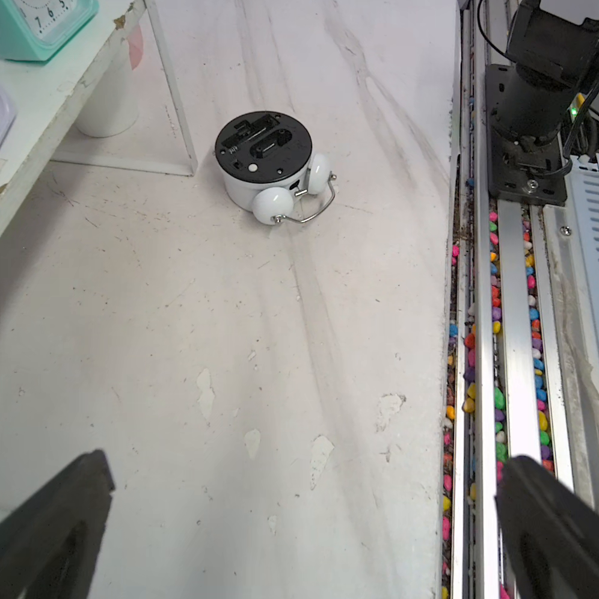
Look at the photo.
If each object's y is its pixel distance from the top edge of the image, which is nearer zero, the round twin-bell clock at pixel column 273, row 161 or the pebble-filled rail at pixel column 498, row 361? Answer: the round twin-bell clock
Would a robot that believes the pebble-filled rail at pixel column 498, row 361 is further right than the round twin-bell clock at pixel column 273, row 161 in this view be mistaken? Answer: no
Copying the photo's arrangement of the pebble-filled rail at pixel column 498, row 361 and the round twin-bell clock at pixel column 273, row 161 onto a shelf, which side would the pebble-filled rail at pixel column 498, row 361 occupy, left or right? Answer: right
